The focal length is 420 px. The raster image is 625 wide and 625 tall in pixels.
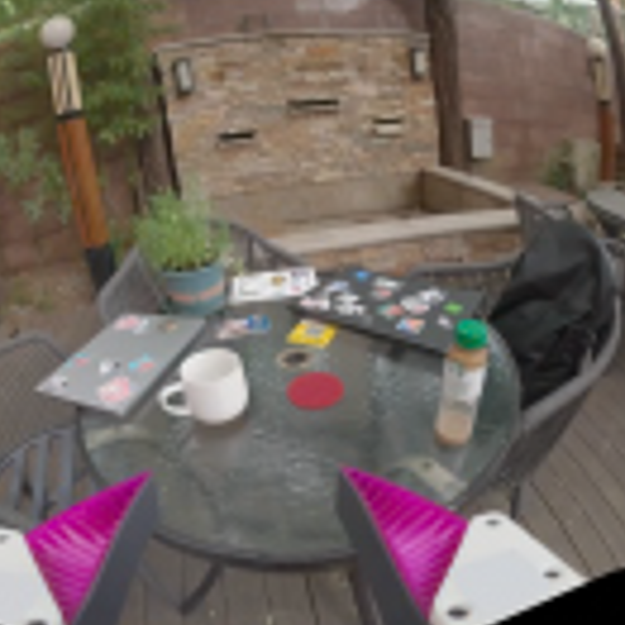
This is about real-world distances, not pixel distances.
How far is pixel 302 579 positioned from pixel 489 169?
15.102 feet

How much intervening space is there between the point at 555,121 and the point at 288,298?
5333mm

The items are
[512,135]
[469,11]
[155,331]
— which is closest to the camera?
[155,331]

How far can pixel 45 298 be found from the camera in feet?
9.47

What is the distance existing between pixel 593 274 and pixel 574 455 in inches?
37.38

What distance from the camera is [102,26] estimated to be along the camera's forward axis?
2.10 meters

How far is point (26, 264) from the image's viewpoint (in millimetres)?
3244

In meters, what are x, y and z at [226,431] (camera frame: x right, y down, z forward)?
(-0.120, 0.172, 0.576)

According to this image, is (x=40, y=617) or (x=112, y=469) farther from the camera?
(x=112, y=469)

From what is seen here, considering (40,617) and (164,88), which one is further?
(164,88)

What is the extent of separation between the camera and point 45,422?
98.0 centimetres

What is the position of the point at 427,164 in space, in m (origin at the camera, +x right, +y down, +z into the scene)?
(1.208, -1.481, 3.963)

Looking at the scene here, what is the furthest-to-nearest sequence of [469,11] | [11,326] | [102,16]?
1. [469,11]
2. [11,326]
3. [102,16]

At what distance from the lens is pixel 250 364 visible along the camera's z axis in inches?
28.67

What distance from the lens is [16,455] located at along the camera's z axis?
861mm

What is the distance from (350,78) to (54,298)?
126.09 inches

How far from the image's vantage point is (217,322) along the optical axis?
87.1 cm

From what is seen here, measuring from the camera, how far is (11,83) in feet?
7.53

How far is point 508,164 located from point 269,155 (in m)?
2.92

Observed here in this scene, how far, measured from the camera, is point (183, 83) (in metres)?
2.91

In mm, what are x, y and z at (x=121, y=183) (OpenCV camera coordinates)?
(-1564, -1095, 3120)

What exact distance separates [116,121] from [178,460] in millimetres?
2745

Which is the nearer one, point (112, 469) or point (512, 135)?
point (112, 469)
